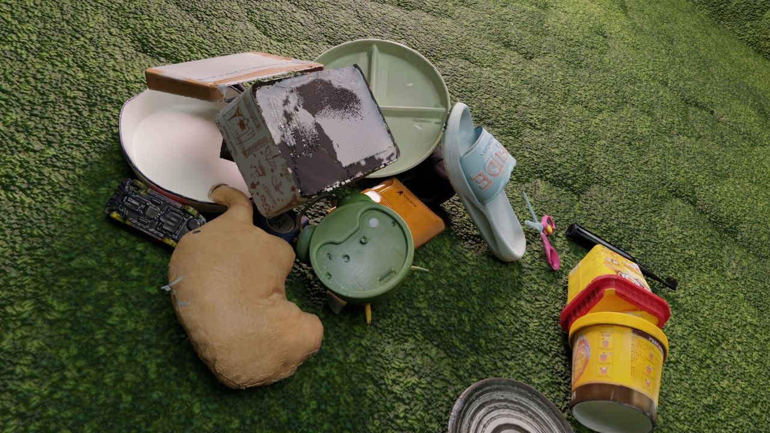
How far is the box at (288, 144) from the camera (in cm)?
63.4
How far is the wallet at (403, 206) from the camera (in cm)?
72.4
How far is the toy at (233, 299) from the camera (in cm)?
55.6
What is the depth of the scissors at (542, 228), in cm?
84.4
